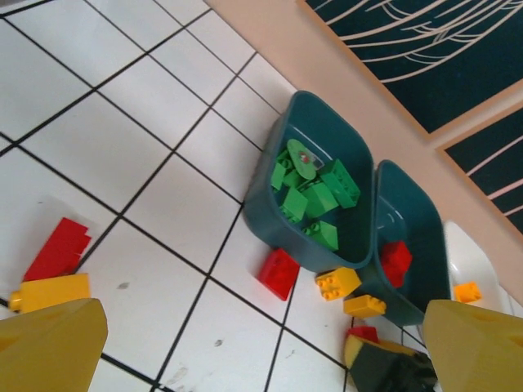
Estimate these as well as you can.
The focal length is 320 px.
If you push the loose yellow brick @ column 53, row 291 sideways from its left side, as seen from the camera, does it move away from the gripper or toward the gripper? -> toward the gripper
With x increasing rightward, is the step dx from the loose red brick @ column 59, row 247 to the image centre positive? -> yes
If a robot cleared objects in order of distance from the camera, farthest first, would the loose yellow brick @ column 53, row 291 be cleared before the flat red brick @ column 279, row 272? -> no
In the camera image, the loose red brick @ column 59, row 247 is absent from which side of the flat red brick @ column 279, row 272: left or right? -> right
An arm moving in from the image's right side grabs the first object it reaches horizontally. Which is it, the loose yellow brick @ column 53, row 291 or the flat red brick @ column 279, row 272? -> the flat red brick
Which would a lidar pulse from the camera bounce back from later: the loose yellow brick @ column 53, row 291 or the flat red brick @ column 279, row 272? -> the flat red brick
